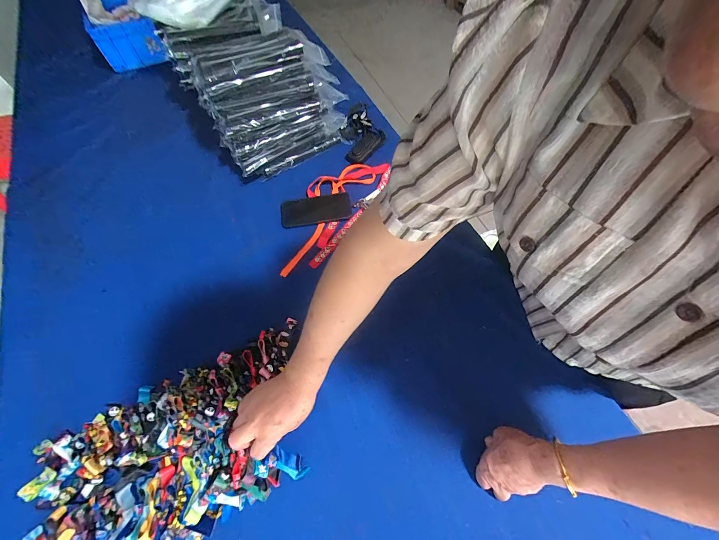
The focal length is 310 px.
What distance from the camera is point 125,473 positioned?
489 mm

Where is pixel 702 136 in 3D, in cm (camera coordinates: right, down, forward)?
(17.0, -6.6, 15.3)

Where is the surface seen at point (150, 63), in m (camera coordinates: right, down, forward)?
(-0.710, -0.703, 1.050)

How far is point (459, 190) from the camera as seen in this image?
26.0cm

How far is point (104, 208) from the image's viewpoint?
2.535 feet

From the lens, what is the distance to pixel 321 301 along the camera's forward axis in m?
0.410

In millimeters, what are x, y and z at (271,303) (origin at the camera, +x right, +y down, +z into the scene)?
(-225, 84, 786)

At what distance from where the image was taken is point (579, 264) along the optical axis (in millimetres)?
224

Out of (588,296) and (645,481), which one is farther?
(645,481)

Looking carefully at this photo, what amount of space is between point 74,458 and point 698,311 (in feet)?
2.567

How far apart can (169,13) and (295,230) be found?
0.687m

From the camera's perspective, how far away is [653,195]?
0.180 meters

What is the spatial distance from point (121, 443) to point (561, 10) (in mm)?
730

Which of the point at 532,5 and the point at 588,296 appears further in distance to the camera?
the point at 588,296

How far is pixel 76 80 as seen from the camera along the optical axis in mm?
999

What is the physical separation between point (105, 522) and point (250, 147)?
75.1 centimetres

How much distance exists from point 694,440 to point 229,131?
913 mm

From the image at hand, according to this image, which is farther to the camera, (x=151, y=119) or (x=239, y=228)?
(x=151, y=119)

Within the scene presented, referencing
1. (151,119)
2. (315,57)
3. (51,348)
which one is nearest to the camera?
(51,348)

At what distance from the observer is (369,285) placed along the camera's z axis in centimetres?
40.2

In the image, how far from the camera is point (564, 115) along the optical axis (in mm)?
189

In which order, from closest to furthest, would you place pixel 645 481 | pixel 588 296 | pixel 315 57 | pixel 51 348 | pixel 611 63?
1. pixel 611 63
2. pixel 588 296
3. pixel 645 481
4. pixel 51 348
5. pixel 315 57

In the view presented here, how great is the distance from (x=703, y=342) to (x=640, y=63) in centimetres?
17.3
